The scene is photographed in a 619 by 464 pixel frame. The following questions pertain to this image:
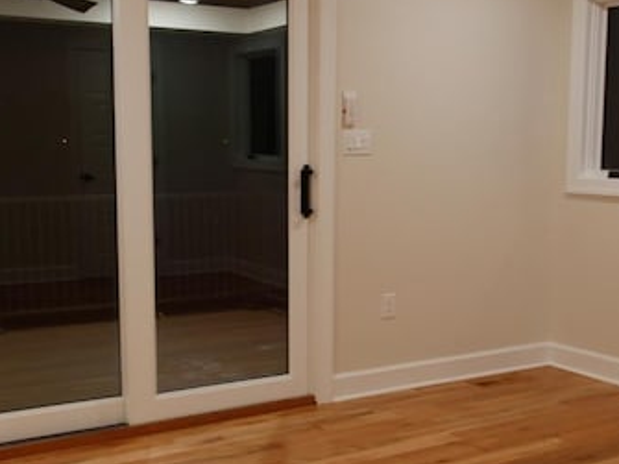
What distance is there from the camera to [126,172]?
4060 millimetres

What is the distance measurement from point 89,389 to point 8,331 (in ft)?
1.47

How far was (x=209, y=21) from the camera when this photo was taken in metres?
4.24

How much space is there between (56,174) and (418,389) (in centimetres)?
220

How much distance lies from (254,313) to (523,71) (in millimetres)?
2083

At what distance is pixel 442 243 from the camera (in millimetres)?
4953

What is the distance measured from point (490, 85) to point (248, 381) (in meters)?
2.11

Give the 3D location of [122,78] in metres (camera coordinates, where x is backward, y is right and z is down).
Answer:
(-4.02, -0.82, -0.67)

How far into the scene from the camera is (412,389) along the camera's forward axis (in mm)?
4848

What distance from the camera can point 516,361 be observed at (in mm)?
5254

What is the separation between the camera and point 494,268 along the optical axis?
5158 mm

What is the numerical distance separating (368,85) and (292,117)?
0.45 meters

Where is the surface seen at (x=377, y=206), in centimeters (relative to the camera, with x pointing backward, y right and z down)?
(-471, 36, -13)

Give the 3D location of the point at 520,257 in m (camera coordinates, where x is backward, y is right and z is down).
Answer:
(-5.24, 1.23, 0.15)

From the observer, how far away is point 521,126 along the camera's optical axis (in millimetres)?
5167

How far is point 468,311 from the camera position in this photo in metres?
5.08

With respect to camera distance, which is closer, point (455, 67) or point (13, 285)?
point (13, 285)

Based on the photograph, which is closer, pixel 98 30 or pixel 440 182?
pixel 98 30

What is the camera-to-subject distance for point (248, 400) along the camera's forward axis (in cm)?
445

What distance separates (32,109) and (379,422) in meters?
2.13

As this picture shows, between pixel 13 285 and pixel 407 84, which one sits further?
pixel 407 84
